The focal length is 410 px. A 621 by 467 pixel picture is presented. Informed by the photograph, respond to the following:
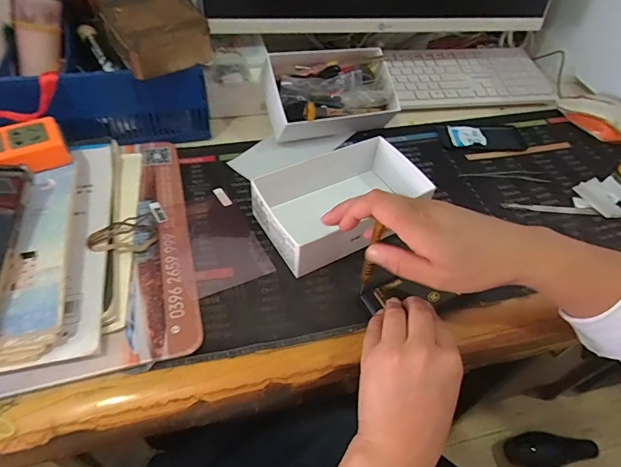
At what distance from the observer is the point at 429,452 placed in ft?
0.96

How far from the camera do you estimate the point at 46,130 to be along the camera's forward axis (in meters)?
0.42

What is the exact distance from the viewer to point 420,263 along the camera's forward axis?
1.050ft

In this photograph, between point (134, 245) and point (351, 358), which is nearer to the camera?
point (351, 358)

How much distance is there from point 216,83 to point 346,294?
0.33 metres

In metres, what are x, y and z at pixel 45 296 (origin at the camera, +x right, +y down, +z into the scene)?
(-0.216, 0.051, 0.337)

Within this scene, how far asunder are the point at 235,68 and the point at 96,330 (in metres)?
0.38

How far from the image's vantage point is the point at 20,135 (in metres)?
0.41

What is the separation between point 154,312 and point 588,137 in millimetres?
639

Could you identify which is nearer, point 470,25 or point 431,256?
point 431,256

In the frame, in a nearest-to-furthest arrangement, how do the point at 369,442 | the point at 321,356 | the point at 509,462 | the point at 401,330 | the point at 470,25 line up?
the point at 369,442
the point at 401,330
the point at 321,356
the point at 470,25
the point at 509,462

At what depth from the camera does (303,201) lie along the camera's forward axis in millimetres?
527

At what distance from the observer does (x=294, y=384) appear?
367 mm

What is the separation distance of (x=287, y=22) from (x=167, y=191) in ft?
0.94

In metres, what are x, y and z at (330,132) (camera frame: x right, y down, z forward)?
(0.028, -0.143, 0.585)

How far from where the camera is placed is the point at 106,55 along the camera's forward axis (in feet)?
1.65

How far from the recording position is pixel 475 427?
1.07 metres

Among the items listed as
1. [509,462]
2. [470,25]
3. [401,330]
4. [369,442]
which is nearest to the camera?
[369,442]

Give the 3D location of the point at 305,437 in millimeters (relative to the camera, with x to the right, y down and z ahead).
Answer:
(-6, 232, 471)

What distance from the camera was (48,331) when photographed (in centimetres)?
32.8

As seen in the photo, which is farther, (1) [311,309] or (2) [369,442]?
(1) [311,309]

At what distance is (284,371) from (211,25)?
0.48m

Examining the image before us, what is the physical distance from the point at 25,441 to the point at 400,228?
331 mm
